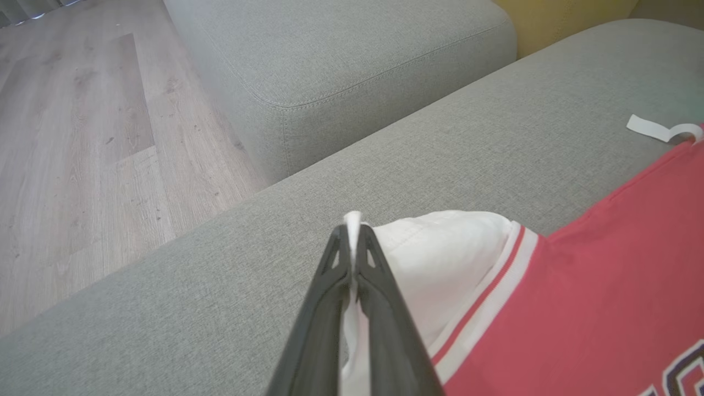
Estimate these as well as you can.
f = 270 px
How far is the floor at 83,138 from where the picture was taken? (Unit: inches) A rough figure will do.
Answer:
37 in or so.
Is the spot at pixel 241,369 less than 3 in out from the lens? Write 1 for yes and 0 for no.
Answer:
0
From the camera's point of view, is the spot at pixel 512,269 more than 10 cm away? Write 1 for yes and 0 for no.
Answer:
1
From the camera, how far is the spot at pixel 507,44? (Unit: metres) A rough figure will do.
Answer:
The depth is 0.52 m.
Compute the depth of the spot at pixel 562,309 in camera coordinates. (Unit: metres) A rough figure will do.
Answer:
I'd say 0.15 m.
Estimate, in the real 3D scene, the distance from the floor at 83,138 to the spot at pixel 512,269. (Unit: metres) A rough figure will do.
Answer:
About 1.37 m apart.
